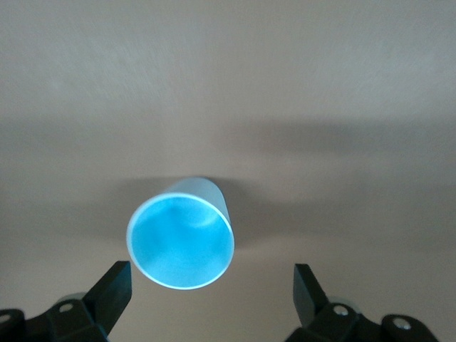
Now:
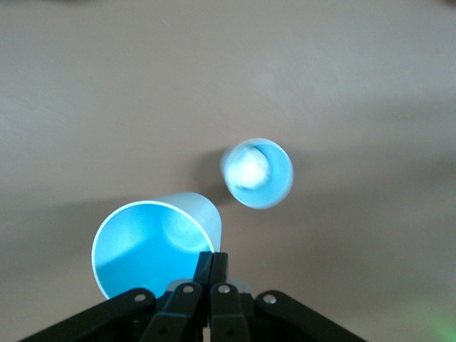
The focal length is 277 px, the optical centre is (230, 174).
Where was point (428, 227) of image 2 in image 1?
out of view
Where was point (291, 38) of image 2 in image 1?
out of view
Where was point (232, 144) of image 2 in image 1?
out of view
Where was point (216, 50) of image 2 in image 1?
out of view
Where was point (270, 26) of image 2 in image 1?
out of view
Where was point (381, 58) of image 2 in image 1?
out of view
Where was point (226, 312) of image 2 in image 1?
on the gripper
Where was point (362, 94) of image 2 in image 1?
out of view
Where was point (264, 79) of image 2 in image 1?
out of view
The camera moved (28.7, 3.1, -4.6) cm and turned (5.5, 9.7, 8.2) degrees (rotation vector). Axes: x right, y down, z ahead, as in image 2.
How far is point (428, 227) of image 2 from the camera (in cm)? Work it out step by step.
In image 1: out of view, so can't triangulate
Depth by eye ≈ 47.1 cm
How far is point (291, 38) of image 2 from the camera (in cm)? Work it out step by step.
In image 1: out of view, so can't triangulate
Depth by eye ≈ 37.5 cm
